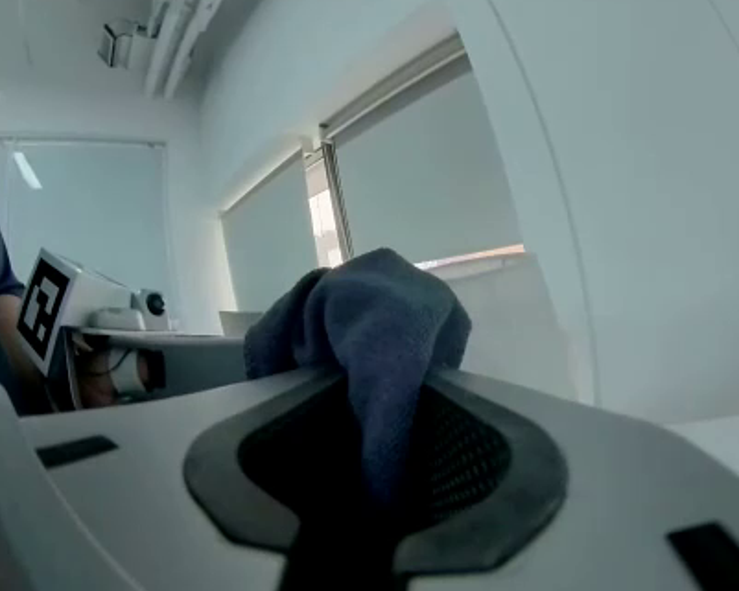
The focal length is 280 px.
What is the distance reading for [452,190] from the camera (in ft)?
2.49

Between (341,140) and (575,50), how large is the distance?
0.89 meters

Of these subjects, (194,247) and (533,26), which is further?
(194,247)

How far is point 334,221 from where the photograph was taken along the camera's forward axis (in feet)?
3.80

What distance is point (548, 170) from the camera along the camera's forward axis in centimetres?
42.4

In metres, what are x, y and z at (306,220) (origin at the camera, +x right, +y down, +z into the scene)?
(-0.288, -0.335, 1.216)

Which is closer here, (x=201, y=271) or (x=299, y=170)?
(x=299, y=170)

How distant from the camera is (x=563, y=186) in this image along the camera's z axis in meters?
0.42

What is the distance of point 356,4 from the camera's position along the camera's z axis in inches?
23.34

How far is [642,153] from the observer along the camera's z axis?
1.011 ft

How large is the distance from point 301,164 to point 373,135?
1.383ft

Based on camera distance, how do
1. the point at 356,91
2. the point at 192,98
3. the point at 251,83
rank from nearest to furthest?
the point at 356,91
the point at 251,83
the point at 192,98

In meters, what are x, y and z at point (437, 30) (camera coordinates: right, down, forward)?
(0.185, -0.735, 0.543)

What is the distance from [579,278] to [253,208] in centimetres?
165.0

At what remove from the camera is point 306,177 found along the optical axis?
1.16m

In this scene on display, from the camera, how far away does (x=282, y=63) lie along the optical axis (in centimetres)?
91.3

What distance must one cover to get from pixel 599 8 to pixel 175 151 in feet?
8.34

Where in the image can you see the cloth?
(363, 321)
